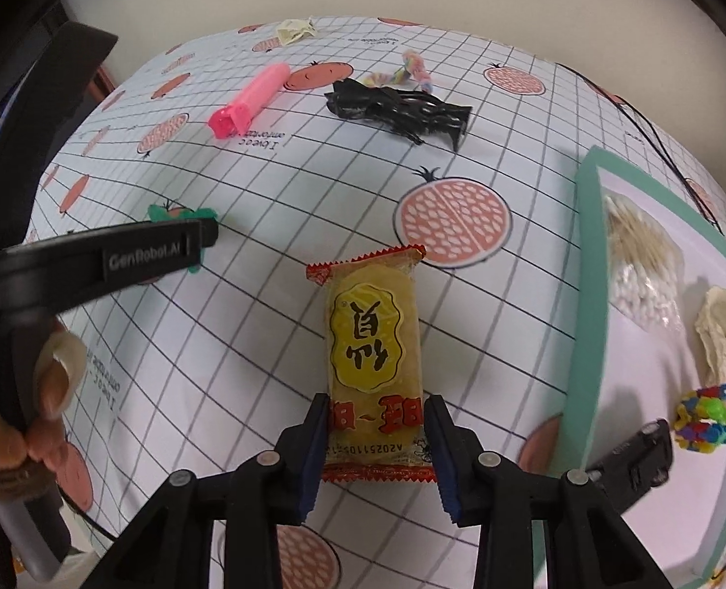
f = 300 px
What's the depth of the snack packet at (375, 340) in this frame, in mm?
112 mm
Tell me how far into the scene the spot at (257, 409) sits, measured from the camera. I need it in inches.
5.3 in
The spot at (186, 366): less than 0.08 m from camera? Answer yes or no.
No
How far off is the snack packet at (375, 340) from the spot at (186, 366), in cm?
11.3 cm
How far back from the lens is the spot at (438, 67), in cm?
23.3 cm
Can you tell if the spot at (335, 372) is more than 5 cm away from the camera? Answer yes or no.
Yes
